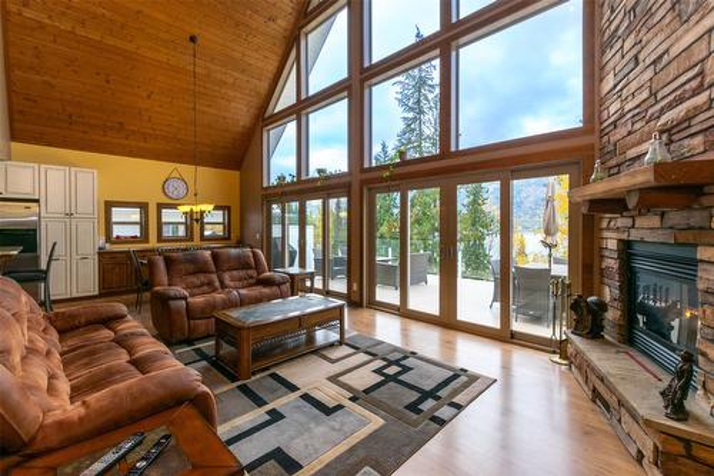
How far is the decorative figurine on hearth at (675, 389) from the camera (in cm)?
170.5
